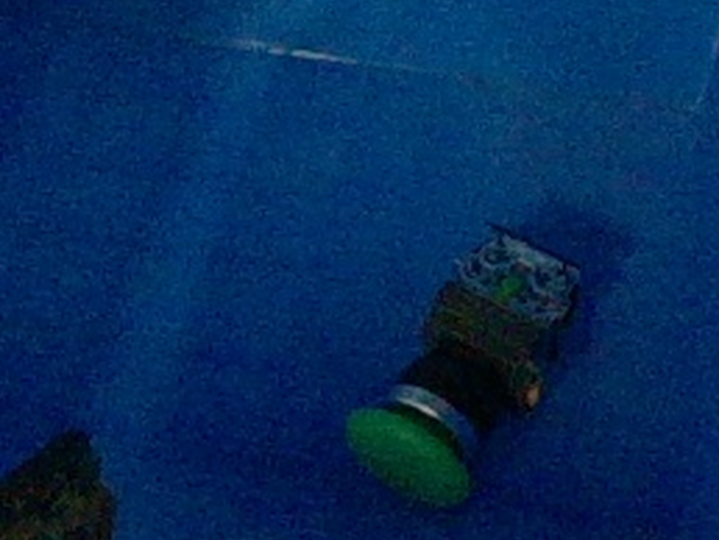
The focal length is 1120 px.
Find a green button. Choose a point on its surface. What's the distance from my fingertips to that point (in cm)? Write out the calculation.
Where the fingertips would meet: pixel (562, 469), depth ~ 10.1 cm
Green button: pixel (399, 446), depth ~ 29.3 cm
Forward = object depth - fingertip depth = 29.3 - 10.1 = 19.2 cm
Right of the fingertips ~ -2.6 cm
Down from the fingertips ~ 3.7 cm
Straight-line distance = sqrt(forward**2 + right**2 + down**2) = sqrt(19.2**2 + (-2.6)**2 + 3.7**2) = 19.7 cm
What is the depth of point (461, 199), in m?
0.37
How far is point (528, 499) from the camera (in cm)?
31.3
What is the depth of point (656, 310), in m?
0.34
